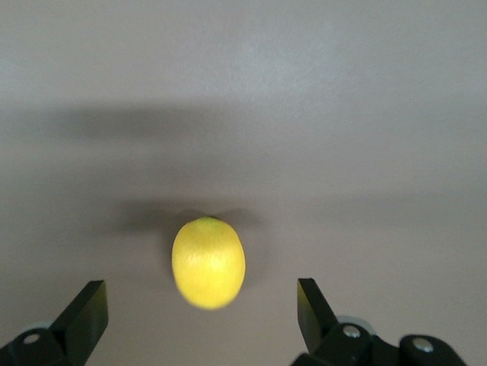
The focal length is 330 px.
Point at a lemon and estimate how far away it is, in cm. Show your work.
Pixel: (208, 264)
Endpoints: (208, 216), (208, 310)
Apparent size = 310 - 216 = 94 px
Physical size ≈ 8.1 cm
Distance = focal length × physical size / apparent size = 330 × 8.1 / 94 = 28.4 cm
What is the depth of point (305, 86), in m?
0.31
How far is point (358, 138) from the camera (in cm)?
32.0
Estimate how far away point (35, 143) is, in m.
0.31
